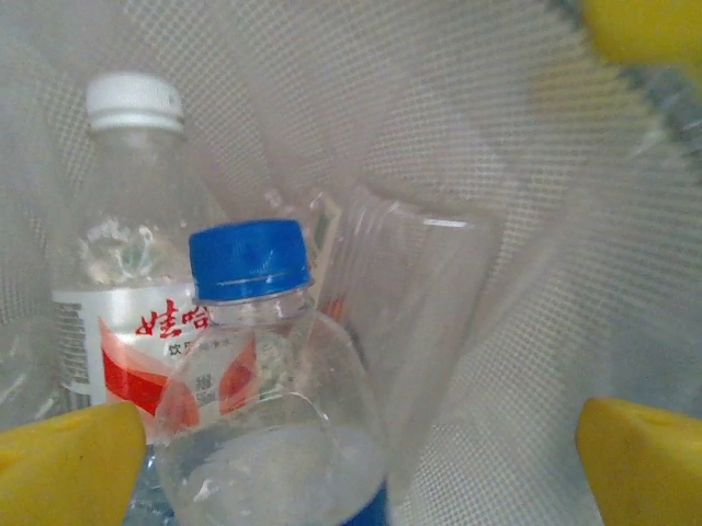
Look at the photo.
What distance is the bin at x=494, y=132 from the camera at? Use cm. A rough figure will do. Digits only.
14
Give me the depth of the blue-capped bottle at x=260, y=374. Use cm. A rough figure will do. Digits only.
11
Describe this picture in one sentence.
Plastic bottles and some clear plastic packaging lie inside a white mesh container lined with thin clear plastic, with yellow gripper tips at the edges of the view.
Quick one: depth of the point at x=548, y=105? Use cm. A rough figure will do. Digits only.
13
For the log: distance between the blue-capped bottle at x=260, y=374 and the bin at x=494, y=132? Use cm. A rough figure will do. Digits only.
11
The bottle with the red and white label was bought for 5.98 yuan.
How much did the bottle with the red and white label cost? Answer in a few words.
5.98 yuan
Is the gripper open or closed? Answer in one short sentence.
The gripper is open.
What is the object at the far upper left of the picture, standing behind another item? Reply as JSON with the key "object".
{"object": "clear plastic bottle with a white cap"}
